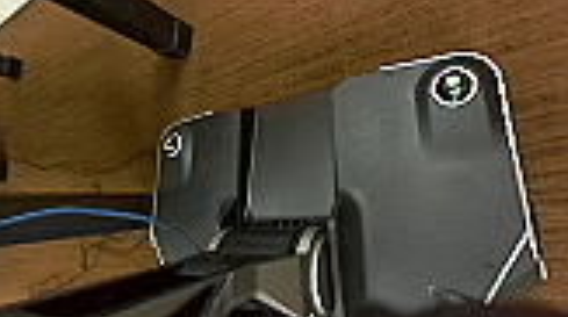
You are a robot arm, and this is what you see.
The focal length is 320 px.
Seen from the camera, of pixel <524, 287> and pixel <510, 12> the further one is pixel <510, 12>.
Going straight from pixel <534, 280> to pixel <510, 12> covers 44.5 centimetres.
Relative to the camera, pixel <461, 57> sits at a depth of 42.6 centimetres.
